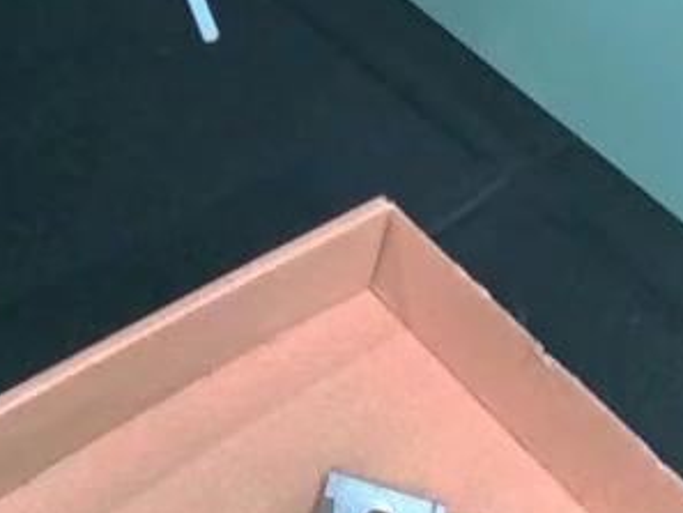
> quick q: the spot at column 240, row 208 under 60 centimetres from the cam? Reply YES or NO.
YES
> How far apart are the spot at column 527, row 244 and the spot at column 3, row 477 in real space, point to point, in centimeters? A rough figure will do.
20 centimetres
> Tell me how far into the scene the spot at column 592, row 242 sits, measured from the camera. Measure in centimeters. A rough figure will do.
35 centimetres
> So how far away from us is the spot at column 182, row 162 in this picture, in centimeters? A rough figure will do.
34 centimetres
